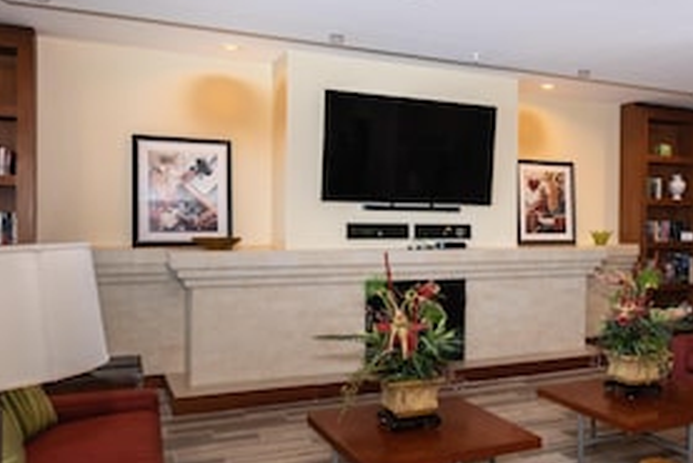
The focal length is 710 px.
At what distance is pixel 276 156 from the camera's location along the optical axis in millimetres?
6637

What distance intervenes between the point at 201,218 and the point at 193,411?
1732 millimetres

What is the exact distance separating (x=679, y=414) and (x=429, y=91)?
151 inches

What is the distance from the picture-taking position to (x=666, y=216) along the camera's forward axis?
321 inches

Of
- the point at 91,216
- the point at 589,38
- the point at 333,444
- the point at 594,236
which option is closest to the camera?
the point at 333,444

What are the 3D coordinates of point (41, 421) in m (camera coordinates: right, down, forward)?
(-1.35, 0.87, 3.67)

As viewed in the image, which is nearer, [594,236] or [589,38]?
[589,38]

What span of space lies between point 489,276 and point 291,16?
3.05 meters

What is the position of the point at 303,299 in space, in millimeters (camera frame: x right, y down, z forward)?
(-303, 572, 6290)

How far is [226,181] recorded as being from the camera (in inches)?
264

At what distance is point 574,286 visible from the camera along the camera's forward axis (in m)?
7.04

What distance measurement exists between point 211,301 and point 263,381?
78cm

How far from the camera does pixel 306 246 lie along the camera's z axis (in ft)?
20.9

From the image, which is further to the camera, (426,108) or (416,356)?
(426,108)

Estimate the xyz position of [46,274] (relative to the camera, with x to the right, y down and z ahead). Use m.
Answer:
(-0.60, 0.09, 1.66)

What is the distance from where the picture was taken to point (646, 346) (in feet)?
13.0

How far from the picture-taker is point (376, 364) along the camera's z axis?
3.67 metres

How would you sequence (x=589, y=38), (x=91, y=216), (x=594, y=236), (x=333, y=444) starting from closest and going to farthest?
1. (x=333, y=444)
2. (x=589, y=38)
3. (x=91, y=216)
4. (x=594, y=236)

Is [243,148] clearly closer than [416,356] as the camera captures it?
No

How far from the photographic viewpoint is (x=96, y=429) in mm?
3666

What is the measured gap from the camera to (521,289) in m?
6.88

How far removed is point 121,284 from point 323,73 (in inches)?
94.5

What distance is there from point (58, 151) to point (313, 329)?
248 cm
